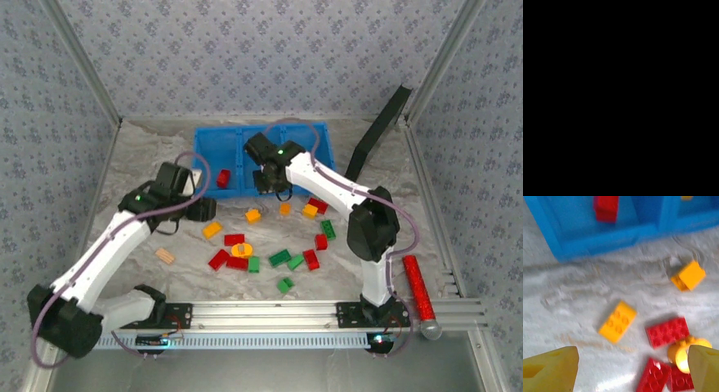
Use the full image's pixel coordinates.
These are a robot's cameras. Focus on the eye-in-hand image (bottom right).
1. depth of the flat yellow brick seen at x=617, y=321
about 23.8 cm
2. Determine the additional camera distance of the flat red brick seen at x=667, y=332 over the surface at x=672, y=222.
about 3.3 cm
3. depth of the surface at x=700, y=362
about 7.5 cm
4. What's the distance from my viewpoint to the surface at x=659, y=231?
about 21.7 cm
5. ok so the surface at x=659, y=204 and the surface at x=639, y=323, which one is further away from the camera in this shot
the surface at x=639, y=323
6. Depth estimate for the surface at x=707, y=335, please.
about 27.1 cm
